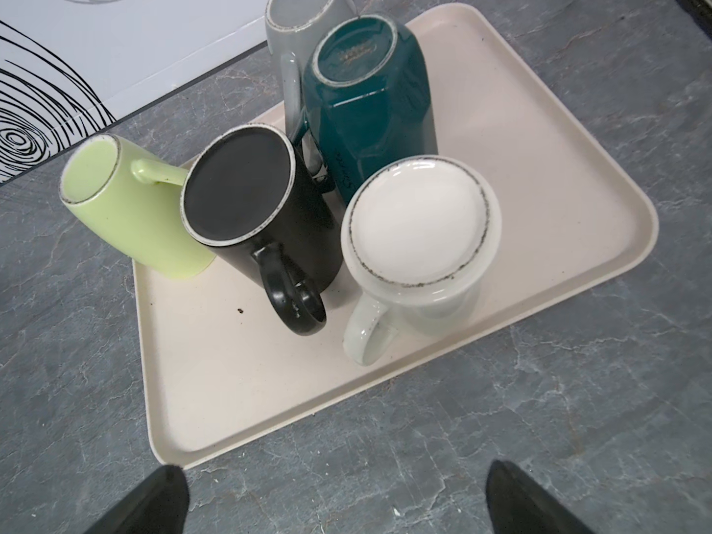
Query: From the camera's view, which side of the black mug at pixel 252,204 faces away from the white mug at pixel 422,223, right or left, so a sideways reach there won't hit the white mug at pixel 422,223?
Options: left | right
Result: left
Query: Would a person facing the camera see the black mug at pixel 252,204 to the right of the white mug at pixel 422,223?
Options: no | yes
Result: yes
